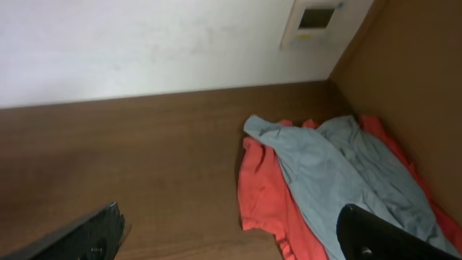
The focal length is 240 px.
Question: How far ahead of your fingertips is the red T-shirt at (263, 195), counting only the way the gripper faces (m)? Format: JSON
Answer: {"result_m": 0.315}

Question: How far to the left or right of where the gripper is pointing is the red T-shirt at (263, 195) (m)? Format: JSON Positive means right.
Answer: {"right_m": 0.071}

